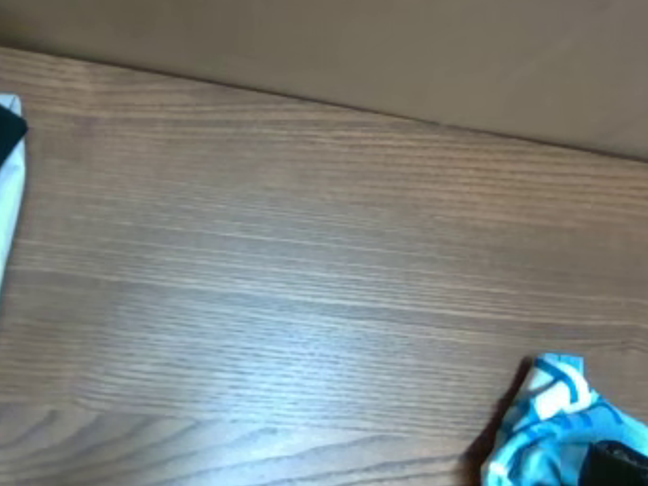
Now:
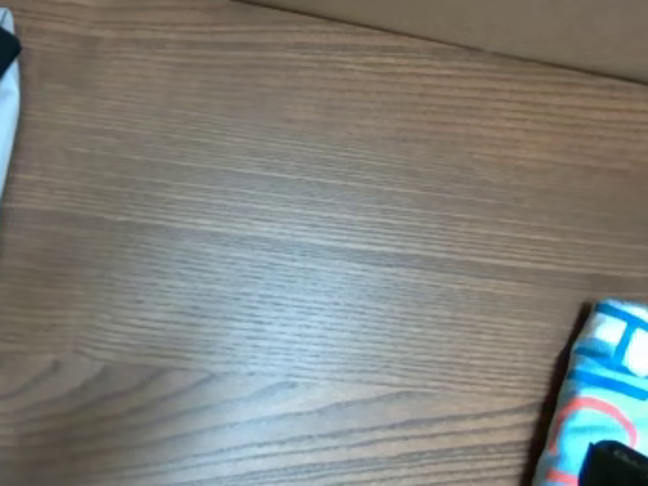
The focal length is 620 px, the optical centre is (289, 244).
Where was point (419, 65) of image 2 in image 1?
[383, 138]
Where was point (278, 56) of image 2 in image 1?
[256, 131]
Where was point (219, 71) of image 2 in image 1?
[203, 145]
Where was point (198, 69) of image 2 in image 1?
[185, 144]
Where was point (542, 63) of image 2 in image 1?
[494, 134]
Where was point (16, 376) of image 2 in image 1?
[15, 426]
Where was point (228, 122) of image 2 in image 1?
[212, 190]
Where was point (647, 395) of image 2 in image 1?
moved
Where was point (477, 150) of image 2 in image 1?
[438, 213]
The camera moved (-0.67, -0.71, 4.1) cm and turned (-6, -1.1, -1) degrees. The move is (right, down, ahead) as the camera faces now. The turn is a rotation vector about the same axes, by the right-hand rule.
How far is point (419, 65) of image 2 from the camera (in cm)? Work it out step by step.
Same point in image 1: (383, 138)
Lens distortion: small
Corrected for the turn = (383, 138) rotated by (6, 1.1, 1) degrees = (400, 71)
Parallax in x = 400 - 419 = -19 px
Pixels from centre = 400 - 289 = 111 px
Depth = (focal length × move right - pixels from centre × move ahead) / parallax = (620 × (-0.67) - 111 × 4.1) / (-19) = (-415.4 - 455.1) / (-19) = -870.5 / (-19) = 45.8 cm
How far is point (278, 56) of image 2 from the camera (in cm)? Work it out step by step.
Same point in image 1: (256, 131)
Lens distortion: small
Corrected for the turn = (256, 131) rotated by (6, 1.1, 1) degrees = (270, 62)
Parallax in x = 270 - 278 = -8 px, too small to triangulate
Depth ≈ 43.3 cm
